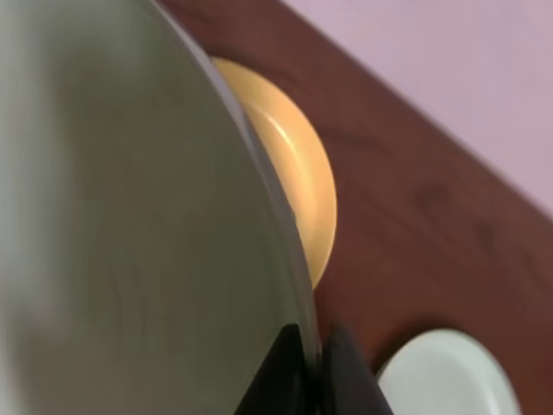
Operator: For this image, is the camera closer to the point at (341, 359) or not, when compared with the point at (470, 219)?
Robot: Yes.
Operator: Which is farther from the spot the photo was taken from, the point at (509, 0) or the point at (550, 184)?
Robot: The point at (550, 184) is further.
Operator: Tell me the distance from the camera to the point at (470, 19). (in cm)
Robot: Around 39.9 cm.
